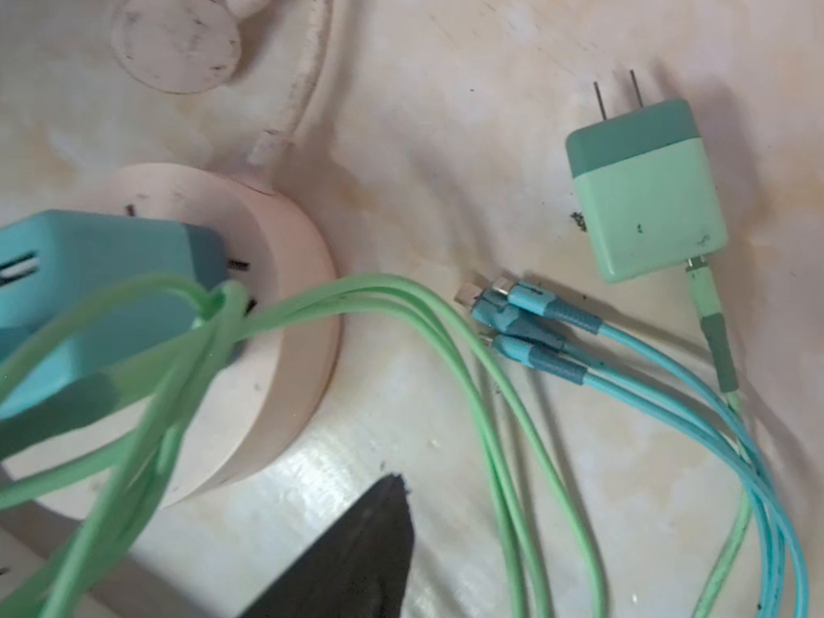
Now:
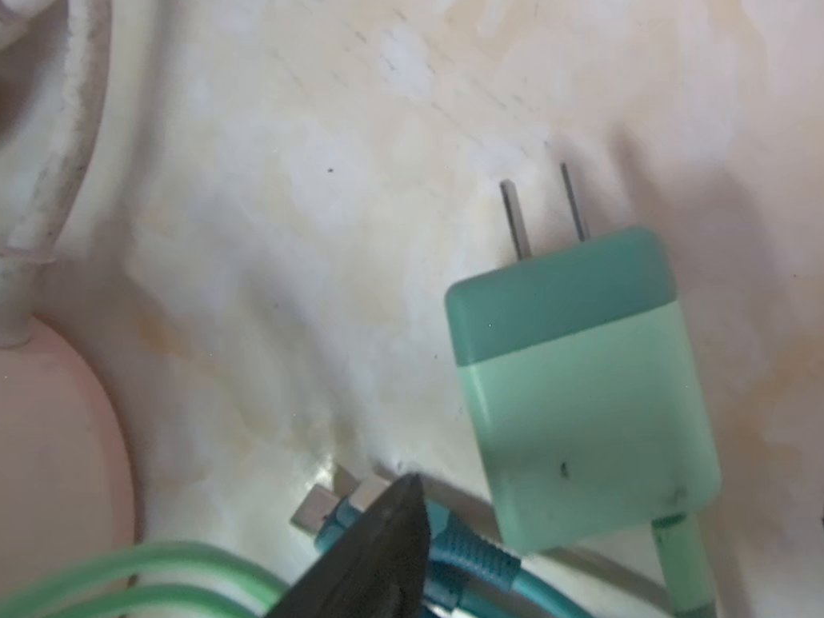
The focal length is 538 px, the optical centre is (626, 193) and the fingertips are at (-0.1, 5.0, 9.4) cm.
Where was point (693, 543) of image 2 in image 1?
[710, 280]
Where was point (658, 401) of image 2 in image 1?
[693, 188]
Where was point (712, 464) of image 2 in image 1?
[722, 227]
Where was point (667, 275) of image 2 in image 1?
[695, 124]
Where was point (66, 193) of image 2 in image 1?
[305, 99]
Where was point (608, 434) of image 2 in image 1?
[664, 207]
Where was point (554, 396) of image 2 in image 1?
[632, 188]
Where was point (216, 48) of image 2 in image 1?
[393, 15]
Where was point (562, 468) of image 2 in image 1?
[638, 227]
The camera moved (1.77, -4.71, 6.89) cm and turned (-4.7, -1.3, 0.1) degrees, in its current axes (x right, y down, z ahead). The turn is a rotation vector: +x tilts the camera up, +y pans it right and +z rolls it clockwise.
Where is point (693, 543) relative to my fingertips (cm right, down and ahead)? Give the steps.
Match in image 1: (710, 280)
Lens distortion: small
Without the rotation = (710, 280) rotated by (4.7, 1.3, -0.1) degrees = (722, 235)
Disparity in y = 235 - 543 = -308 px
Pixels from centre = 235 - 193 = 42 px
Depth = (focal length * move down - pixels from centre * move ahead) / disparity = (538 * (-4.71) - 42 * 6.89) / (-308) = (-2533.98 - 289.38) / (-308) = -2823.36 / (-308) = 9.2 cm
Right of the camera ≈ 1.1 cm
Down from the camera ≈ 5.6 cm
Offset = (right, down, depth) - fingertips = (1.1, 5.6, 9.2) - (-0.1, 5.0, 9.4) = (1.2, 0.6, -0.2) cm
If I closed now, would that point be between the fingertips? yes
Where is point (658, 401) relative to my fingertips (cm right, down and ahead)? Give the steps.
Match in image 1: (693, 188)
Lens distortion: small
Without the rotation = (693, 188) rotated by (4.7, 1.3, -0.1) degrees = (706, 144)
Disparity in y = 144 - 401 = -257 px
Pixels from centre = 144 - 193 = -49 px
Depth = (focal length * move down - pixels from centre * move ahead) / disparity = (538 * (-4.71) - (-49) * 6.89) / (-257) = (-2533.98 - (-337.61)) / (-257) = -2196.37 / (-257) = 8.5 cm
Right of the camera ≈ 0.5 cm
Down from the camera ≈ 3.1 cm
Offset = (right, down, depth) - fingertips = (0.5, 3.1, 8.5) - (-0.1, 5.0, 9.4) = (0.6, -1.9, -0.9) cm
If I closed now, would that point be between the fingertips? no
